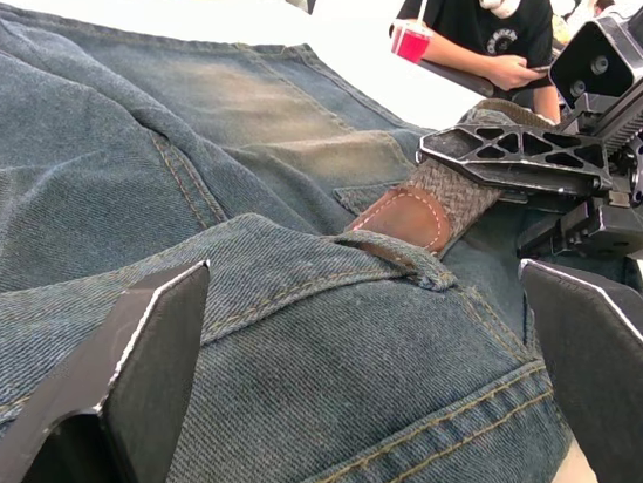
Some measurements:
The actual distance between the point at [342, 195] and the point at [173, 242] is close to 107 millimetres.
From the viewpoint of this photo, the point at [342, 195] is 259 millimetres away.
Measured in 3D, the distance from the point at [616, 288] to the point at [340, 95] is 371 millimetres.
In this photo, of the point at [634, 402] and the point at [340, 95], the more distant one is the point at [340, 95].
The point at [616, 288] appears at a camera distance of 75 millimetres.
